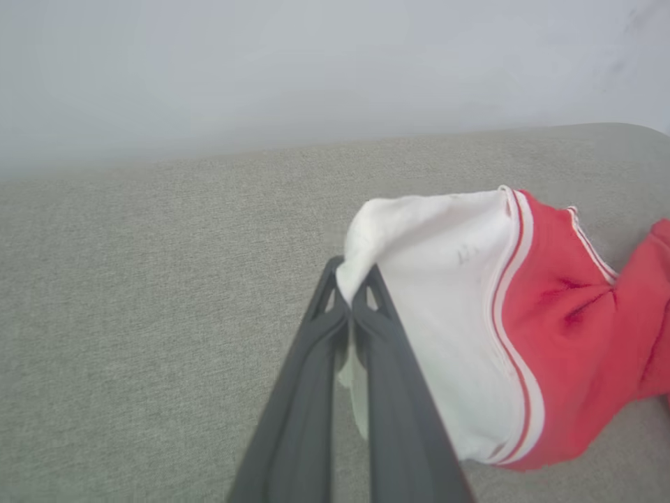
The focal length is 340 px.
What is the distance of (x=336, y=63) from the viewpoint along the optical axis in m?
0.461

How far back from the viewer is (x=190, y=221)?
0.291m

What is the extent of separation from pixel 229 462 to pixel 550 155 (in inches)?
17.77

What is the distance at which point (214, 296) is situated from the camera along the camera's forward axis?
244mm

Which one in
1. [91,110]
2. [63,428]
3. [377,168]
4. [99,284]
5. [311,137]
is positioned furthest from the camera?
[311,137]

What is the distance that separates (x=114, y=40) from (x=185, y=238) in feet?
0.891

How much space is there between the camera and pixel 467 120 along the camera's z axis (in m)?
0.608

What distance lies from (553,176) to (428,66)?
0.866ft

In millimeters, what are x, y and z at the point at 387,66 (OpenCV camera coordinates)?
(76, -271, 484)

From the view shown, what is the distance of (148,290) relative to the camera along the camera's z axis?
0.805ft

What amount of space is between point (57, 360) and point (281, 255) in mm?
149

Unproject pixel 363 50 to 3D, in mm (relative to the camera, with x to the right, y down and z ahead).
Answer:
(38, -277, 457)

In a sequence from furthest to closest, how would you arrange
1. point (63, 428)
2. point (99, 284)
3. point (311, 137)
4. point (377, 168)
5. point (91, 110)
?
point (311, 137), point (91, 110), point (377, 168), point (99, 284), point (63, 428)

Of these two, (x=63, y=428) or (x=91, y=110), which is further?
(x=91, y=110)

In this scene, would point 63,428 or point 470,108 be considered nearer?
point 63,428

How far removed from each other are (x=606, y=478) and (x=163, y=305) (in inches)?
11.79

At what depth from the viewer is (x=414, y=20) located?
44.3 centimetres

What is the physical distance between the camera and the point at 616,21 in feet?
1.721

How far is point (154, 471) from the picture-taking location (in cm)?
18.0

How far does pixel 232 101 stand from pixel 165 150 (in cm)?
11.8

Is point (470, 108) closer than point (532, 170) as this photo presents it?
No

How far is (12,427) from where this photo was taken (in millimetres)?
190

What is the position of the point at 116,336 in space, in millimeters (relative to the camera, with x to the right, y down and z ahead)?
(-136, 53, 224)
